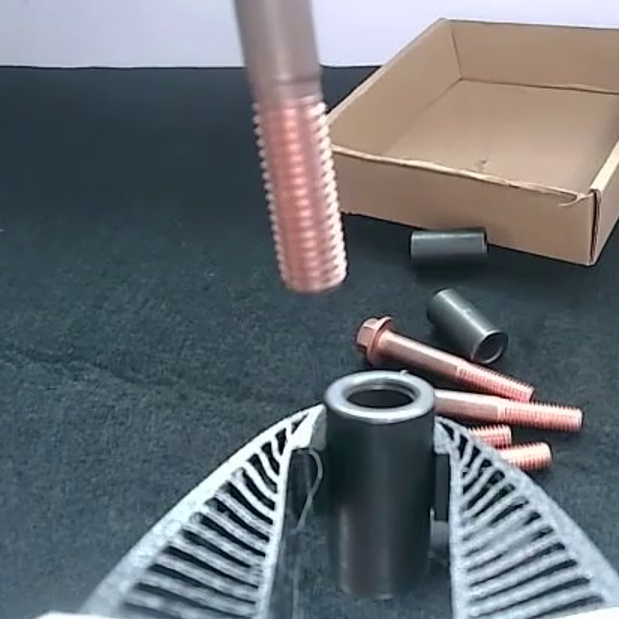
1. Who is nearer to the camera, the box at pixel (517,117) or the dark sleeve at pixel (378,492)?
the dark sleeve
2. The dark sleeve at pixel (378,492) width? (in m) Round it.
0.02 m
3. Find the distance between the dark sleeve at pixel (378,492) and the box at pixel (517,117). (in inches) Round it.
13 in
